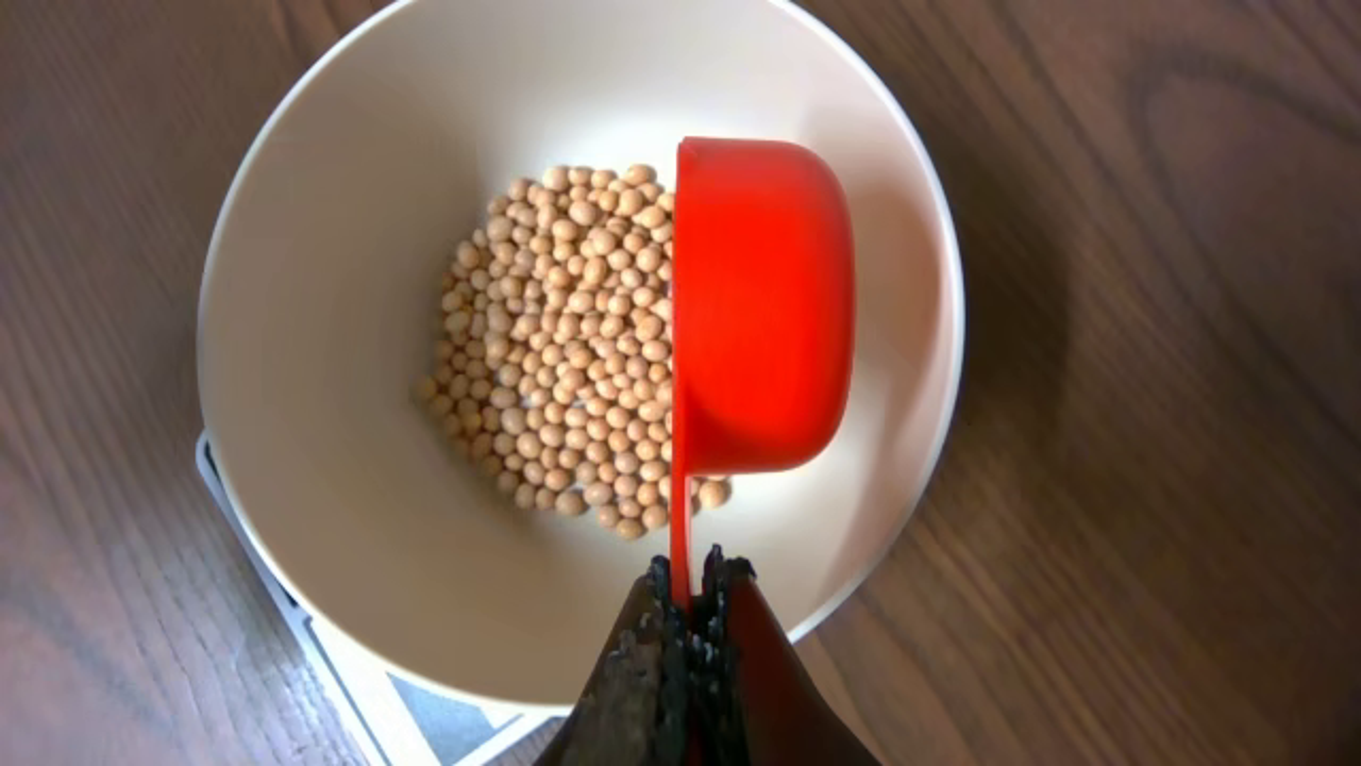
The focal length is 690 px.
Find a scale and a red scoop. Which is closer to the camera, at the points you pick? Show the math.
Scale: at (413, 726), depth ≈ 22.6 cm
Red scoop: at (762, 279), depth ≈ 10.4 cm
Compare the depths: 10.4 < 22.6
Closer to the camera: red scoop
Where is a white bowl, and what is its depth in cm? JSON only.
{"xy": [471, 92], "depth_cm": 18.4}
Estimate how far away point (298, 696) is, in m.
0.249
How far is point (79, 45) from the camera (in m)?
0.290
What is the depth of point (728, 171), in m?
0.112
